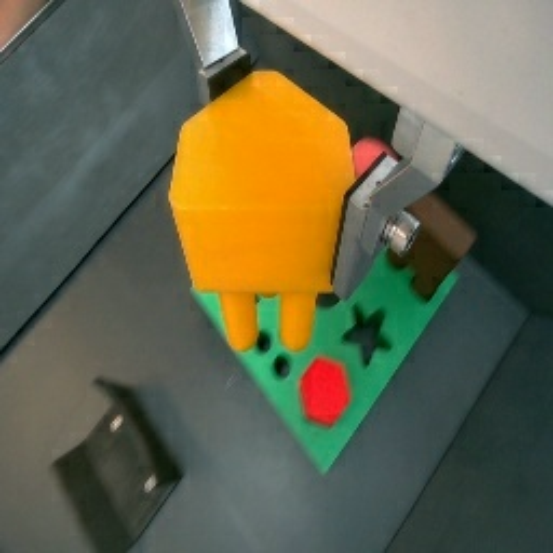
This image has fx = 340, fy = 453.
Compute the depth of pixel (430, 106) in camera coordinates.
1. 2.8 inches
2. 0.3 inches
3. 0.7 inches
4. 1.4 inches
1
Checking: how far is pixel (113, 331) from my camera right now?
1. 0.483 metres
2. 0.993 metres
1
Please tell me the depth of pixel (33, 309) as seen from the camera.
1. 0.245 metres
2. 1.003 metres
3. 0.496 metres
3
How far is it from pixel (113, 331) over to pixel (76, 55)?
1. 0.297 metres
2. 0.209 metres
1
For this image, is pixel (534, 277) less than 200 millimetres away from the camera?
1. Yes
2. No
2
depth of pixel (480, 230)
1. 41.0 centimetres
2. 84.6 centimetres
1
